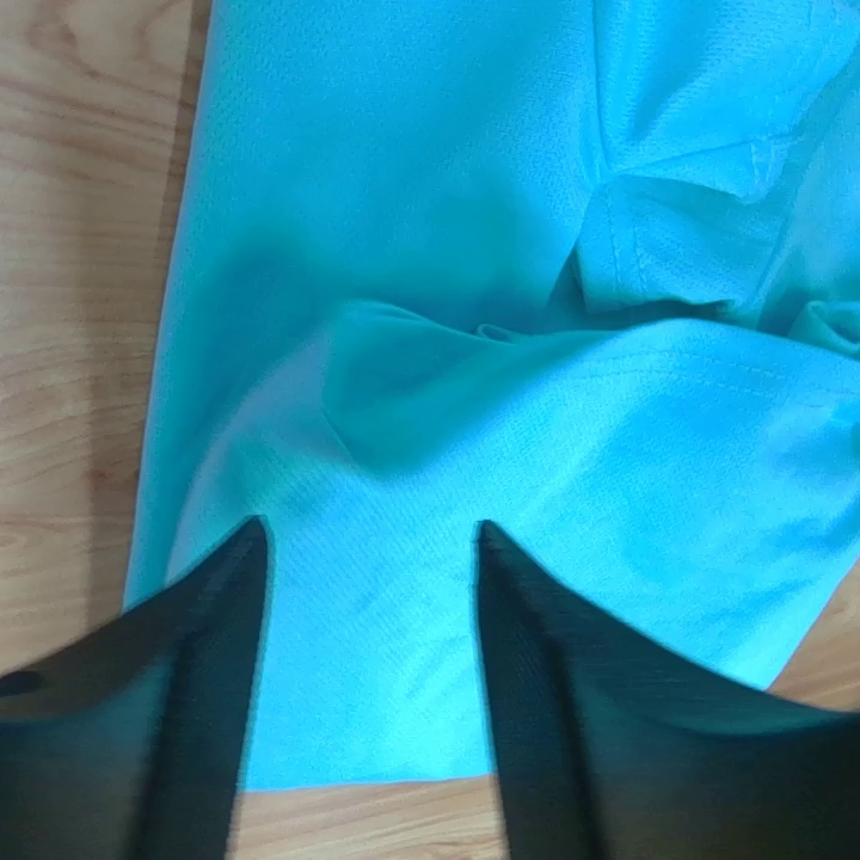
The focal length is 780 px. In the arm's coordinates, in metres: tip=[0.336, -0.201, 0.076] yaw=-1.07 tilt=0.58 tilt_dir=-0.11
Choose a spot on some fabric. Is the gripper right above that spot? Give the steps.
Fabric: pixel (547, 314)
Spot straight below the gripper: (325, 471)
Error right in the picture ≈ 0.068 m
Error up in the picture ≈ 0.024 m
Picture right, in the arm's axes = (cos(yaw), sin(yaw)) = (cos(-1.07), sin(-1.07)) = (0.480, -0.877)
Picture up, in the arm's axes = (-sin(yaw), cos(yaw)) = (0.877, 0.480)
Move = error right × picture right + error up × picture up = 0.068 × (0.480, -0.877) + 0.024 × (0.877, 0.480) = (0.054, -0.048) m
Goal = tip + move = (0.336, -0.201) + (0.054, -0.048) = (0.390, -0.249) m
Distance to move = √(0.054² + (-0.048)²) = 0.072 m
Lined up (within 0.02 m)? 0.072 ≥ 0.02, so no
